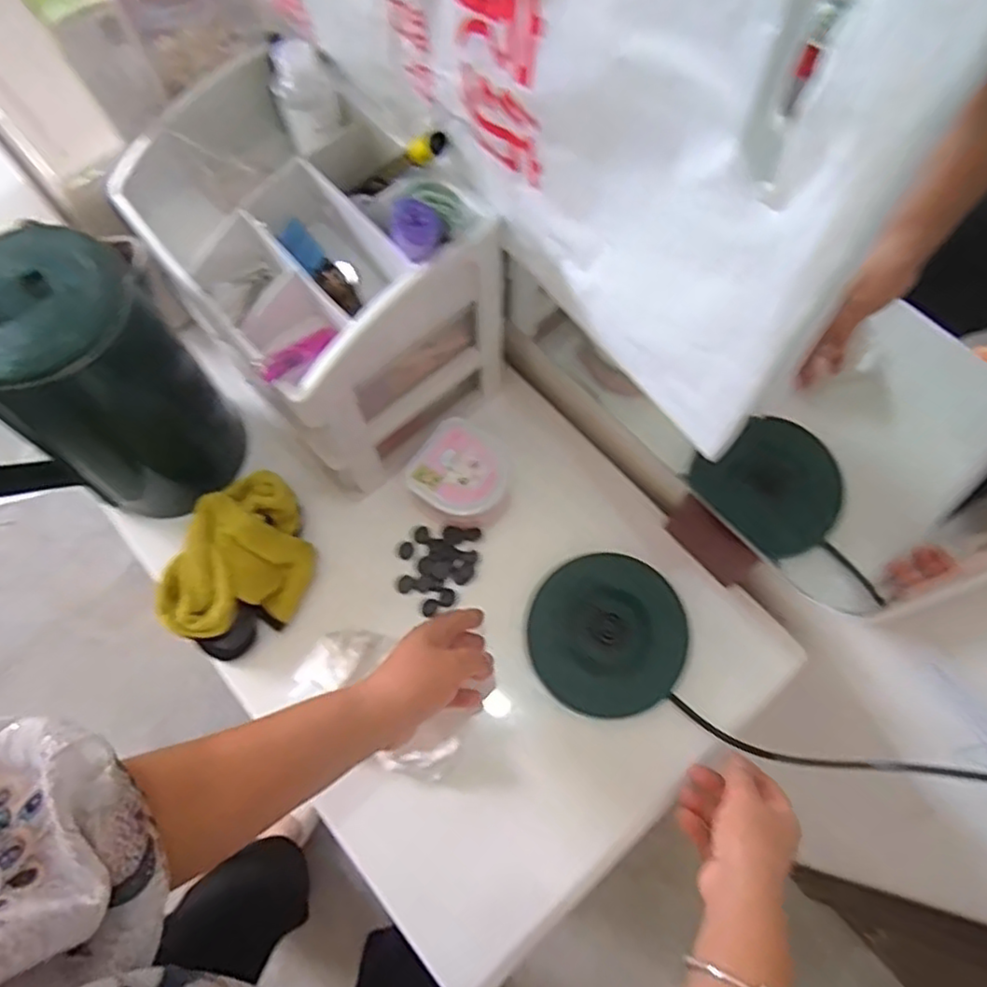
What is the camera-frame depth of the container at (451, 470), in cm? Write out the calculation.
Edges: (421, 447), (502, 507)
Actual size across the line of sight ≈ 9.4 cm
Size in the image = √((502 - 421)² + (507 - 447)²) = 101 px
Focal length ≈ 680 px
Depth = focal length × actual size / size in the image = 680 × 9.4 / 101 = 63.3 cm
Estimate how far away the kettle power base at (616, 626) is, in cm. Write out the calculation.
Edges: (607, 552), (607, 719)
Actual size across the line of sight ≈ 14.8 cm
Size in the image = 719 - 552 = 167 px
Depth = focal length × actual size / size in the image = 680 × 14.8 / 167 = 60.3 cm
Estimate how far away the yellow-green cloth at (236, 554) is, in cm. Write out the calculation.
Edges: (274, 473), (274, 627)
Actual size across the line of sight ≈ 13.5 cm
Size in the image = 627 - 473 = 154 px
Depth = focal length × actual size / size in the image = 680 × 13.5 / 154 = 59.6 cm
